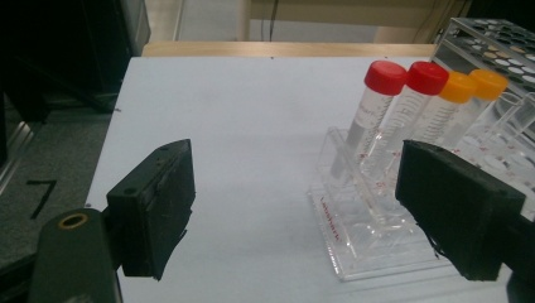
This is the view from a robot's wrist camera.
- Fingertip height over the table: 107 millimeters
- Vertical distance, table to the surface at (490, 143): 69 millimeters
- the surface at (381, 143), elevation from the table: 71 millimeters
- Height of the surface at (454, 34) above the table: 53 millimeters
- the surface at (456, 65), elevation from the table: 22 millimeters
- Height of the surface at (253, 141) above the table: 0 millimeters
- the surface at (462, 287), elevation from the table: 0 millimeters
